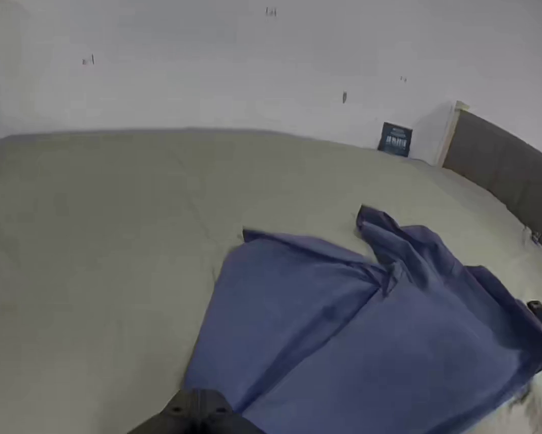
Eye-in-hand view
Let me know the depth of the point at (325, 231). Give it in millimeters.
481 millimeters
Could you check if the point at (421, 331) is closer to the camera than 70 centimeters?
yes
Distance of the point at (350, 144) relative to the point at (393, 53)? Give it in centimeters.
45.9 centimeters
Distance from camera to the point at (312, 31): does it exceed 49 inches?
no
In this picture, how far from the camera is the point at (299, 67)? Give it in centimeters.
102.7 centimeters
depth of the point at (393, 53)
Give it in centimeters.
106.2 centimeters
